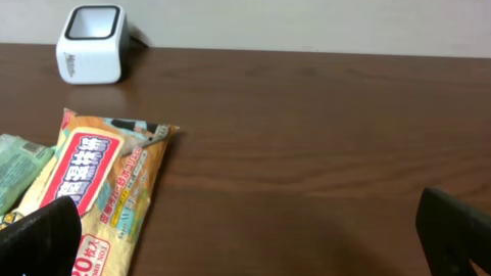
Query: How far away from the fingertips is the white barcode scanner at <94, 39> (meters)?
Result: 0.446 meters
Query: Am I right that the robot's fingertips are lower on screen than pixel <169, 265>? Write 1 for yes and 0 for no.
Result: 0
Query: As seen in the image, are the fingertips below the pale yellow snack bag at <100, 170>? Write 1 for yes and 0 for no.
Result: 1
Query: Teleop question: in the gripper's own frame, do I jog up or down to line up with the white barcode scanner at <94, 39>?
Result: down
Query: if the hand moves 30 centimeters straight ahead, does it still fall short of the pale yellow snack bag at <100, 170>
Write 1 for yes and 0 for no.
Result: 0
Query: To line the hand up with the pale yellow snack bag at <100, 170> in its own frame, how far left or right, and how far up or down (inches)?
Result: 4.6 inches to the left, 3.6 inches down
